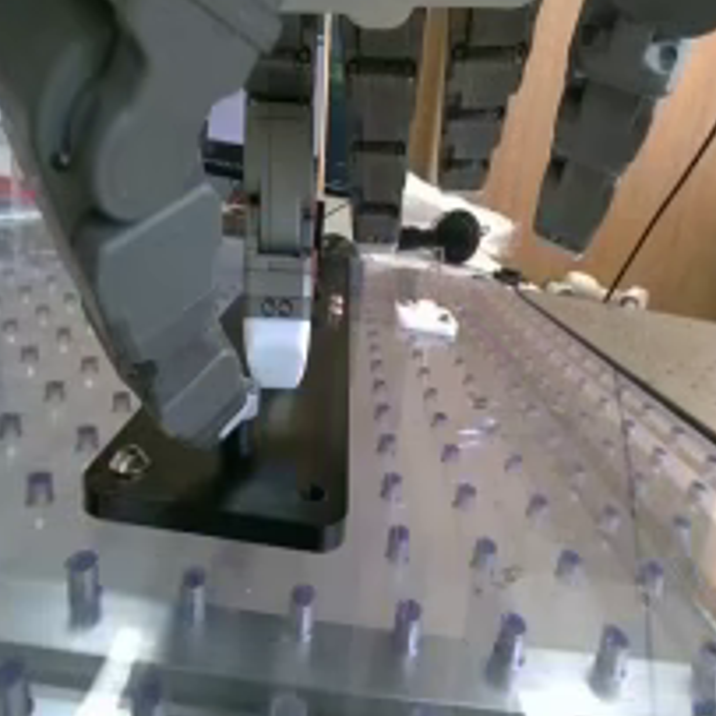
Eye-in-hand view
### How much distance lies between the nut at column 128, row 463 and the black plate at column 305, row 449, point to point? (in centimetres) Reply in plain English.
Straight-line distance, the nut at column 128, row 463 to the black plate at column 305, row 449: 5.1 cm.

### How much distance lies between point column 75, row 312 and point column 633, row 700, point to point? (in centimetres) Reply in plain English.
Straight-line distance, point column 75, row 312 to point column 633, row 700: 26.5 cm.

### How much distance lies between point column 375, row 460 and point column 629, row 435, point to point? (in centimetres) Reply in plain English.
Straight-line distance, point column 375, row 460 to point column 629, row 435: 13.3 cm.

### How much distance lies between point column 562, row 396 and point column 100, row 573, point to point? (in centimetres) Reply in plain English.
Straight-line distance, point column 562, row 396 to point column 100, row 573: 22.2 cm.

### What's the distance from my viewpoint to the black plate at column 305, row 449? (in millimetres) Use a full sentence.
The distance between the lens and the black plate at column 305, row 449 is 153 mm.

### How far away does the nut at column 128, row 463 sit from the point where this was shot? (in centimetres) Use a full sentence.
Along the camera's viewing axis, the nut at column 128, row 463 is 13.0 cm out.

